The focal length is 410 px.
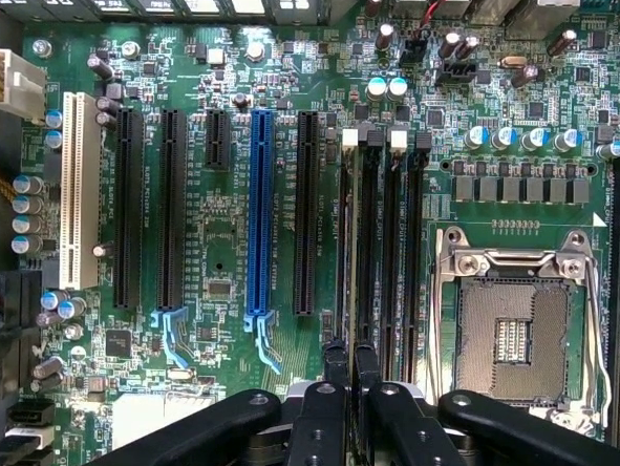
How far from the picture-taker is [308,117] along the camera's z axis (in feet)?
0.604

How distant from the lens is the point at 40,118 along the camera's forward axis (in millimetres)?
194

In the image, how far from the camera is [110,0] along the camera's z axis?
0.180 metres

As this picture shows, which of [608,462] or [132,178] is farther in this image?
[132,178]

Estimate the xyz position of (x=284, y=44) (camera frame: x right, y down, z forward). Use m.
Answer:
(-0.012, -0.087, 0.193)

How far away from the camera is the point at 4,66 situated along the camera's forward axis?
0.563ft

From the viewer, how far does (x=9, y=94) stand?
0.569 ft

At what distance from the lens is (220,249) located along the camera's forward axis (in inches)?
7.61

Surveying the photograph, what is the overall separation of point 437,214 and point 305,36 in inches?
4.05

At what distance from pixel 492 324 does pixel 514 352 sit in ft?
0.053

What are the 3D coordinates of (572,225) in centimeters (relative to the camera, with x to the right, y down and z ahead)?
(12.1, -0.4, 18.7)

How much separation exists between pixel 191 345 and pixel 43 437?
0.259 ft

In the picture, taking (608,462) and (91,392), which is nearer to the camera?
(608,462)

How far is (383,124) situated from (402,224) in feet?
0.154

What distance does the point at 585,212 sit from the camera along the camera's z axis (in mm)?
187

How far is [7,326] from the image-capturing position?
175 mm

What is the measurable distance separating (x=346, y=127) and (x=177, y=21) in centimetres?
9.3

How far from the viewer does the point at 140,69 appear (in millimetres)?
195

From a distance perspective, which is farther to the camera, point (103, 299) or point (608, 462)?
point (103, 299)

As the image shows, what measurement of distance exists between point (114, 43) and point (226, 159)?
7.8 cm

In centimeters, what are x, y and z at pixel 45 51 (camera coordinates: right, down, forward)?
(-12.4, -8.5, 19.5)
